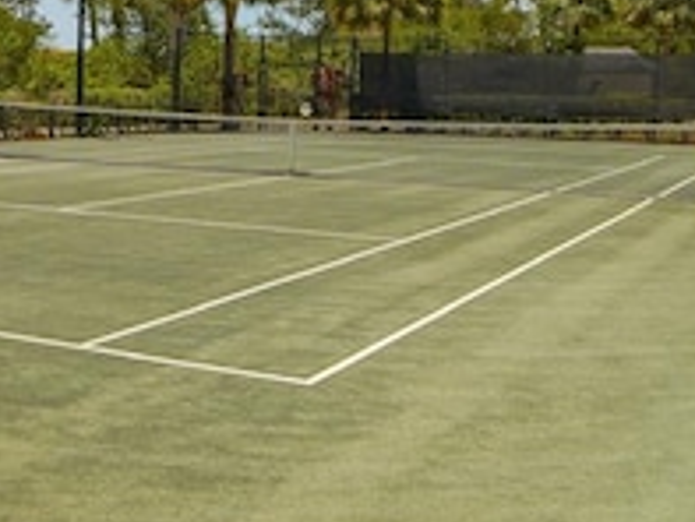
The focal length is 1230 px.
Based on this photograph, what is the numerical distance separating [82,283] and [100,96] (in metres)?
33.0

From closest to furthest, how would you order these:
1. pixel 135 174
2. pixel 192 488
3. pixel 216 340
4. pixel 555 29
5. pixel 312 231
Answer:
pixel 192 488, pixel 216 340, pixel 312 231, pixel 135 174, pixel 555 29

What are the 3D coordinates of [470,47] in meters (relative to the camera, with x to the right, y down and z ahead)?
(6.98, -12.42, 72.14)

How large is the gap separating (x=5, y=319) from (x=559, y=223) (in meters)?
9.63

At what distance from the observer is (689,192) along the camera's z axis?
898 inches

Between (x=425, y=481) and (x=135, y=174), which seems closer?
(x=425, y=481)

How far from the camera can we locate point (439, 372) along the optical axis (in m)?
8.06

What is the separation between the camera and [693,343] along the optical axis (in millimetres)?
9258

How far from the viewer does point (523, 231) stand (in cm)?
1606

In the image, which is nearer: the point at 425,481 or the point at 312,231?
the point at 425,481

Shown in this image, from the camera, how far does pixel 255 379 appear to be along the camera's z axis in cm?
767

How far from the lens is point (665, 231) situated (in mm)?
16588

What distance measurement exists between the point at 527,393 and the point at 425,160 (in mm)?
22790

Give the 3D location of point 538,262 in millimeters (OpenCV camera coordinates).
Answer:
(1909, -15, 13201)

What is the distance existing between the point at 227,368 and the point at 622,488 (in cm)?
283

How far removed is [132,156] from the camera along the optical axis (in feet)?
92.5

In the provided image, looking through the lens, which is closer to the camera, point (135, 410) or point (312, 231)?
point (135, 410)

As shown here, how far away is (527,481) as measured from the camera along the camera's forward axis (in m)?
5.93

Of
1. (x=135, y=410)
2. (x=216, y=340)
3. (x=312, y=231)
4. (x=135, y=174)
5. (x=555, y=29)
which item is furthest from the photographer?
(x=555, y=29)

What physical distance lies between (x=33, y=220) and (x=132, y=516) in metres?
10.7

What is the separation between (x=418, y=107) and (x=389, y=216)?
3118 centimetres

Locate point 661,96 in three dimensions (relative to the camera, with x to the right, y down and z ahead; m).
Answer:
(10.81, -5.86, 44.89)

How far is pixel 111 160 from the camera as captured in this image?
26796 millimetres
